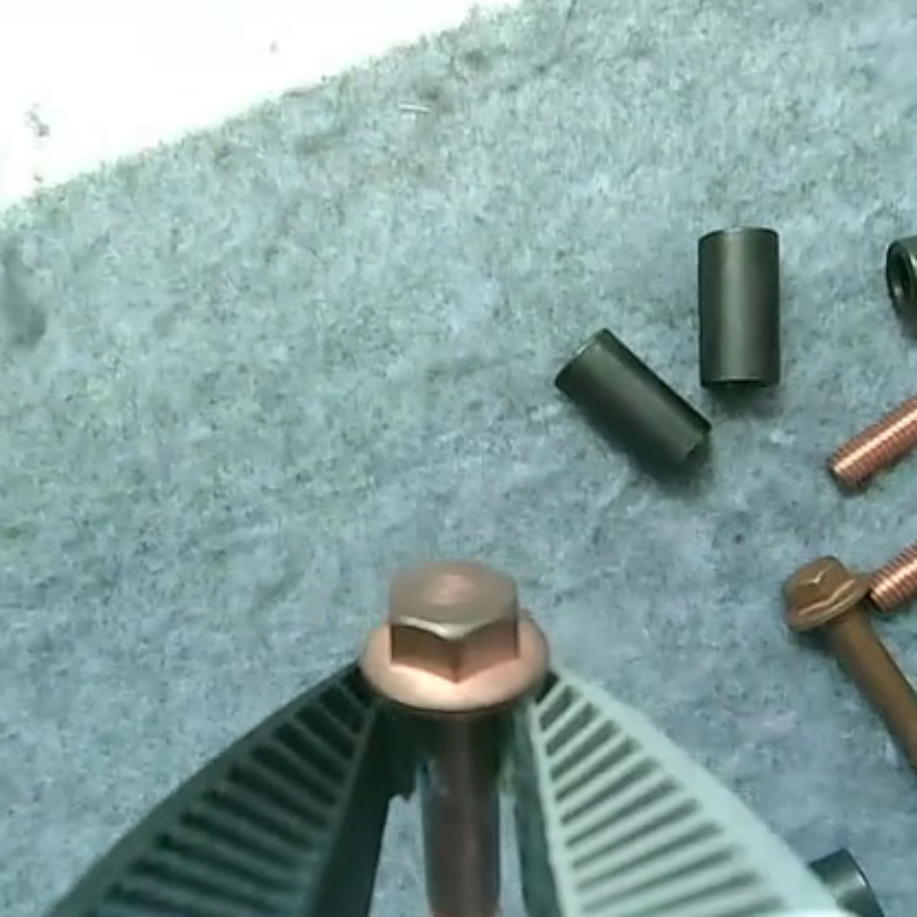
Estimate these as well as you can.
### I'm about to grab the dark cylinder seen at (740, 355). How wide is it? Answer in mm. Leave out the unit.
17

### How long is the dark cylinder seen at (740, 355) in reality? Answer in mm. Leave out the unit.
34

